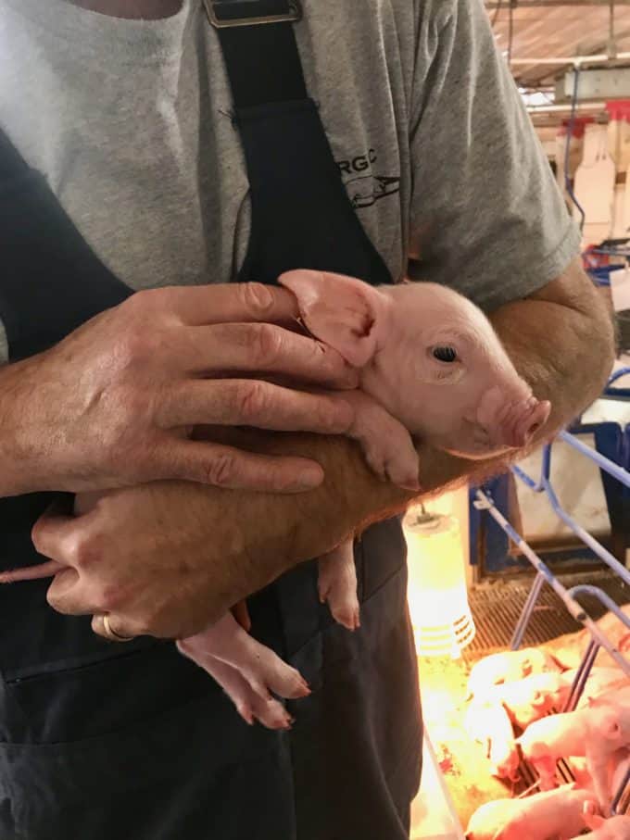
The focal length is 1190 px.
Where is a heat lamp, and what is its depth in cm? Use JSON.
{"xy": [436, 583], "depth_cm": 217.3}
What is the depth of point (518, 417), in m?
0.920
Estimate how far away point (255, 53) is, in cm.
93.6
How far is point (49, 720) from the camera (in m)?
0.960
